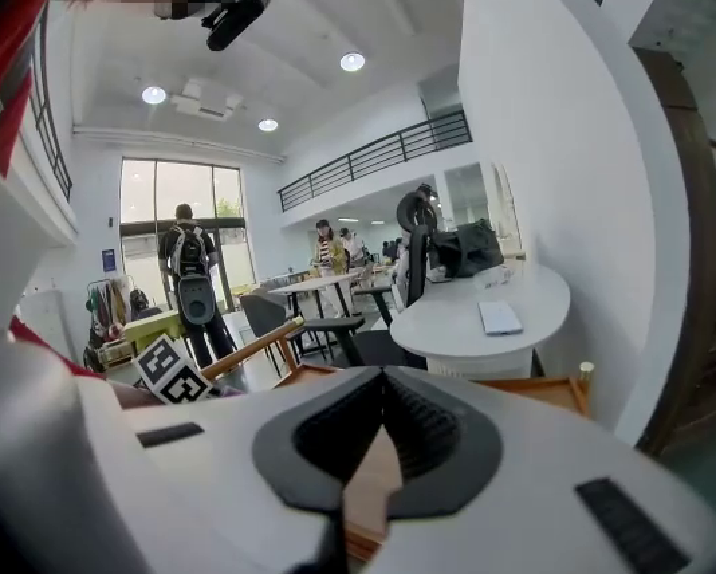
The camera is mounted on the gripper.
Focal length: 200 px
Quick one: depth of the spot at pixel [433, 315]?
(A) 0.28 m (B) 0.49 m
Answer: B
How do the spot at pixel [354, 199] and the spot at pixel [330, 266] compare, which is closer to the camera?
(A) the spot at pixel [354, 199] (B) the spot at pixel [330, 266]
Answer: B
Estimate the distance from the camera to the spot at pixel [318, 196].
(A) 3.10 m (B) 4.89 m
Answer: B
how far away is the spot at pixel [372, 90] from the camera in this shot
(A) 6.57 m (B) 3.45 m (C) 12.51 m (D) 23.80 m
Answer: B
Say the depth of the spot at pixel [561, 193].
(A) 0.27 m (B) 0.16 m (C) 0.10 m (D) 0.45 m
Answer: D
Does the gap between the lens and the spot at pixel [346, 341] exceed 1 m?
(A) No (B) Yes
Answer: A
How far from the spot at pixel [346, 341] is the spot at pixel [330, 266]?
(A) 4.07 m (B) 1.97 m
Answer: B
